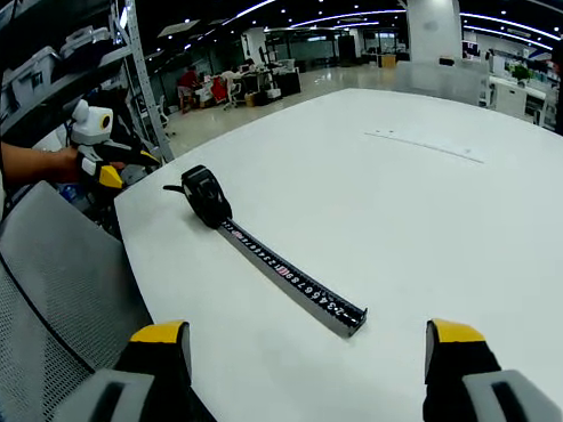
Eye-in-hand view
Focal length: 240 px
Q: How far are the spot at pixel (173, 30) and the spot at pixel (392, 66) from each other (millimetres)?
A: roughly 5577 millimetres
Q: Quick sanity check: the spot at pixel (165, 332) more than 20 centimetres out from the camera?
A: nope
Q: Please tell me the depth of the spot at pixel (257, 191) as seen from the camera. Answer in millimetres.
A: Around 426 millimetres.
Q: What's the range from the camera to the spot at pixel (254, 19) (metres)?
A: Close to 4.994 metres.
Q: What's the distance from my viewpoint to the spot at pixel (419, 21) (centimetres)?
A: 352.0 centimetres, roughly.
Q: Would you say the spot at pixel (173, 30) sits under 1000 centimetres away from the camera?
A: yep
